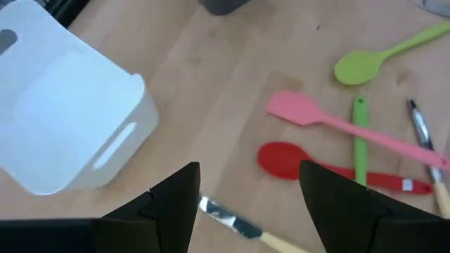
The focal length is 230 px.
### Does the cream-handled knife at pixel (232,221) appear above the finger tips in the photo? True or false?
false

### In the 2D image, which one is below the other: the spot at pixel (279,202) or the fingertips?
the spot at pixel (279,202)

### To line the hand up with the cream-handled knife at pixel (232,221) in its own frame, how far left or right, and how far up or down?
left by 0.004m, down by 0.126m

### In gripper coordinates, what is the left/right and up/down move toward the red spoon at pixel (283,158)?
right by 0.054m, down by 0.065m

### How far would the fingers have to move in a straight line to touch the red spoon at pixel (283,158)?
about 0.161m

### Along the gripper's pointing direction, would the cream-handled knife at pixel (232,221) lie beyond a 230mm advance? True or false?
false

